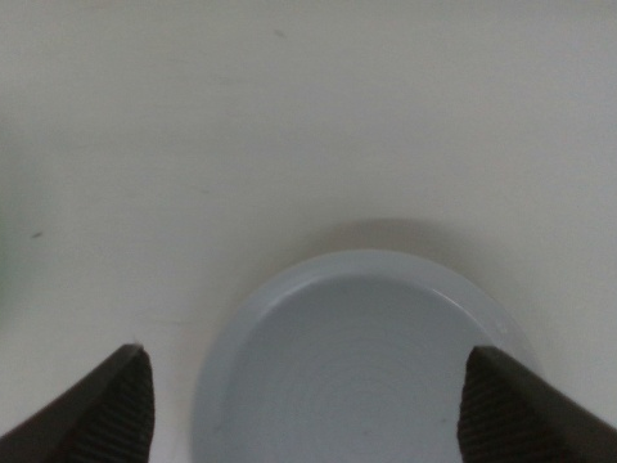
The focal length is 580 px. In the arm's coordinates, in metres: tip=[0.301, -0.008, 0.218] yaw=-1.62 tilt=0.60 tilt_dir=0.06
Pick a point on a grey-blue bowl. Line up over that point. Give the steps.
Grey-blue bowl: at (363, 354)
Where the gripper would land: (318, 384)
Offset right in the image ~ 0.024 m
Offset up in the image ~ 0.016 m
Image right, in the arm's axes = (cos(yaw), sin(yaw)) = (cos(-1.62), sin(-1.62)) = (-0.049, -0.999)
Image up, in the arm's axes = (-sin(yaw), cos(yaw)) = (0.999, -0.049)
Move = offset right * image right + offset up * image up = 0.024 * (-0.049, -0.999) + 0.016 * (0.999, -0.049) = (0.015, -0.025) m
Target = tip + move = (0.301, -0.008) + (0.015, -0.025) = (0.316, -0.033) m
Length of the move = sqrt(0.015**2 + (-0.025)**2) = 0.029 m
Already lined up (within 0.02 m)? 0.029 >= 0.02, so no
